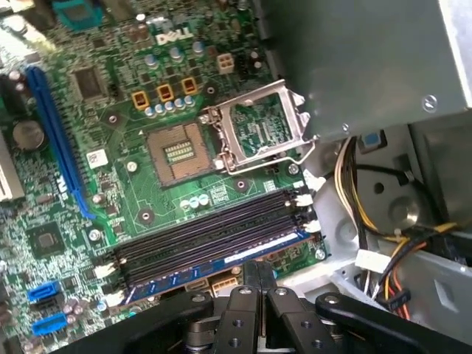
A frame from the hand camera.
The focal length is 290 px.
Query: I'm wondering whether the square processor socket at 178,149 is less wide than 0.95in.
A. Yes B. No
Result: B
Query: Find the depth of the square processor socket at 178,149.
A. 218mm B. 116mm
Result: A
